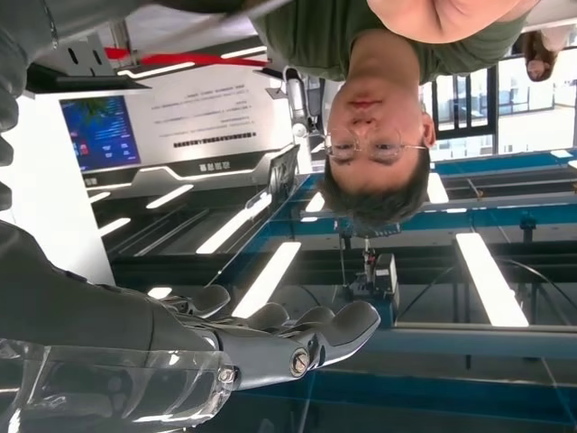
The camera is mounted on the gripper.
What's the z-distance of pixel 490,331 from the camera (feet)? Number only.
7.1
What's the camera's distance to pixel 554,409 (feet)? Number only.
6.1
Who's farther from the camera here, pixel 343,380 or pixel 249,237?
pixel 249,237
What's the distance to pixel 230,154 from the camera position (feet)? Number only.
20.1
